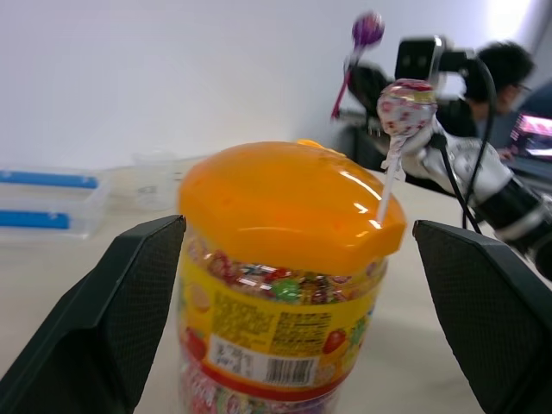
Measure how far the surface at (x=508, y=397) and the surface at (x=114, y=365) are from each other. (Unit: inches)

2.9

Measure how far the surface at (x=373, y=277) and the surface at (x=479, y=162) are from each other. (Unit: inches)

10.0

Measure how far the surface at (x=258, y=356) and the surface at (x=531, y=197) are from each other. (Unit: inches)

13.3

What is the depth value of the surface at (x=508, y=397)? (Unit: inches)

2.5

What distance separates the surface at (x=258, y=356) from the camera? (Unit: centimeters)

15.4

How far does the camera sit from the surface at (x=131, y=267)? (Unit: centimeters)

6.6

